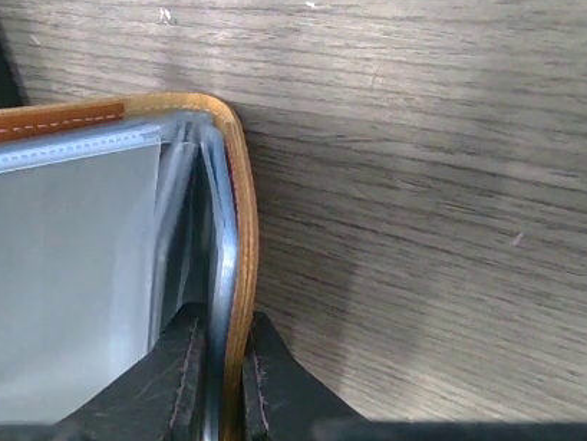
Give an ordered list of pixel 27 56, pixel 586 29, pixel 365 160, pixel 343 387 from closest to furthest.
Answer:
pixel 586 29, pixel 365 160, pixel 343 387, pixel 27 56

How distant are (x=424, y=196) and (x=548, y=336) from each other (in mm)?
38

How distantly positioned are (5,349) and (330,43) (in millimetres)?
102

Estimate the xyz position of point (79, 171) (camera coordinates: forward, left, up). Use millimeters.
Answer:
(130, 46, 11)

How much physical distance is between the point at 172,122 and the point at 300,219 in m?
0.040

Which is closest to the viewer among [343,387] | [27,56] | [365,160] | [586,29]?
[586,29]

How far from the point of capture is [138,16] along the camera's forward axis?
0.169 metres

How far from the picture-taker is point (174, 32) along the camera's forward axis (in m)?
0.163

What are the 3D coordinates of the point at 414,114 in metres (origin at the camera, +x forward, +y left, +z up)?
(0.133, -0.025, 0.022)

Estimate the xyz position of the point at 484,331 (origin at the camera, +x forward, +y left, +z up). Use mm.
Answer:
(138, -41, -24)

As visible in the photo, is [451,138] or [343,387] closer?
[451,138]

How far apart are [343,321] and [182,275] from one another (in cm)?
4.2

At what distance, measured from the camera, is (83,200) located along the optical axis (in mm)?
134

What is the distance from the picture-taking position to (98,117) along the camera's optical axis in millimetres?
139

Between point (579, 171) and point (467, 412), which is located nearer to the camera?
point (579, 171)

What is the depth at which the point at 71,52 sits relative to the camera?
0.189 meters

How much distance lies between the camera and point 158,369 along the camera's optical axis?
99 mm

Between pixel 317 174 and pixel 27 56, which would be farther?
pixel 27 56

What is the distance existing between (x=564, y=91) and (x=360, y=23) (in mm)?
43

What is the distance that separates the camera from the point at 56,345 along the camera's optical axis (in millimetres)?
146

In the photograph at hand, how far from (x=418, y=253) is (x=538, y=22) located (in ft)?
0.171

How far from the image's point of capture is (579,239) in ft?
0.398

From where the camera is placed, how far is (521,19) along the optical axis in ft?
0.383
